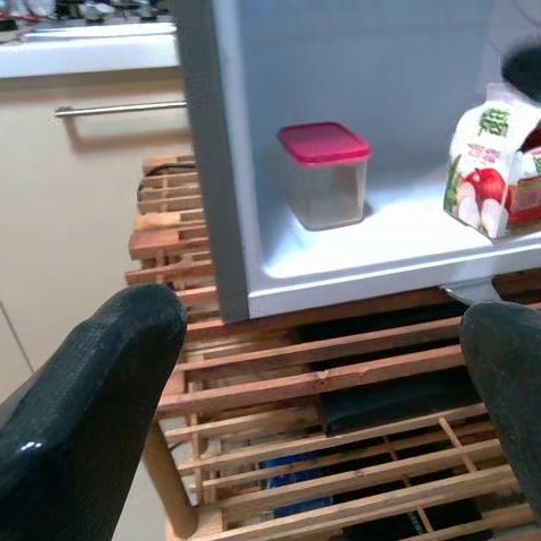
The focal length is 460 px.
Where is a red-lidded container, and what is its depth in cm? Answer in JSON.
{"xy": [323, 173], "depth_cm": 35.8}
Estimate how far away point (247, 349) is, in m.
0.351
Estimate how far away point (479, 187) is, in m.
0.354
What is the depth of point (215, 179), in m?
0.281
